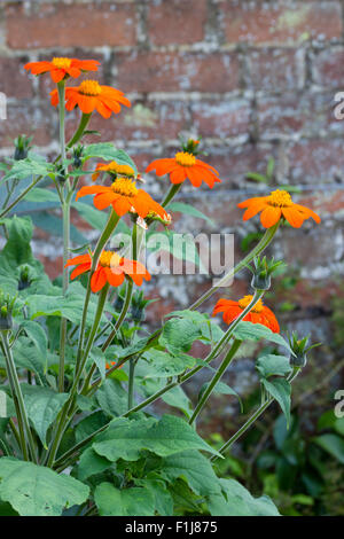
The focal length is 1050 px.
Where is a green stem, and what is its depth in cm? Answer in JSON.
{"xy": [64, 236], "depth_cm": 109.2}
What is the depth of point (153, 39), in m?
1.784
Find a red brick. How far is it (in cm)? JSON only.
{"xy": [178, 71], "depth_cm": 181.2}
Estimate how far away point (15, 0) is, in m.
1.716
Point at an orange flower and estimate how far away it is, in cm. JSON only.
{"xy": [123, 198], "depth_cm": 93.9}
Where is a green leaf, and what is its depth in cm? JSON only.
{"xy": [148, 438], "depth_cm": 95.5}
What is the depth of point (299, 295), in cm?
200.3
